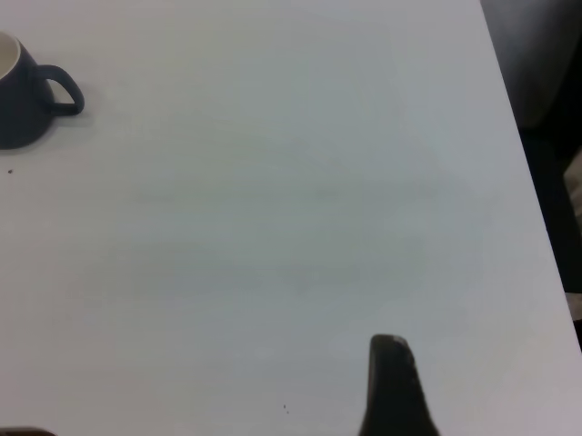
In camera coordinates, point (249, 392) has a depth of 45 centimetres.
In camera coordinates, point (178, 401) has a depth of 45 centimetres.
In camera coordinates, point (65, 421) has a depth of 44 centimetres.
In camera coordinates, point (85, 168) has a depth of 56 centimetres.
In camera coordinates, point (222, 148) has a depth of 57 centimetres.
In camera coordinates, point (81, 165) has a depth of 56 centimetres.
